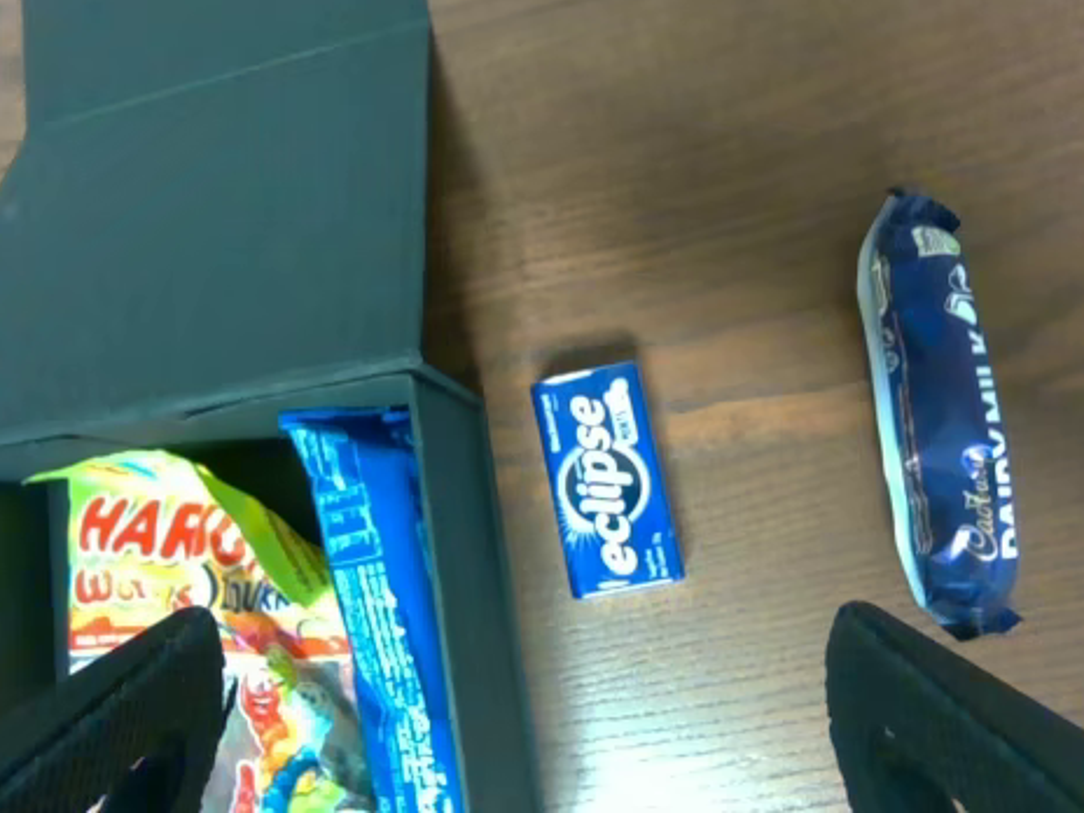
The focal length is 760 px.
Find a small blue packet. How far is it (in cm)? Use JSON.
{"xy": [944, 447], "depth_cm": 24.1}
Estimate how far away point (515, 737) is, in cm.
26.0
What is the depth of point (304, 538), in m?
0.282
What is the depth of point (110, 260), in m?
0.281
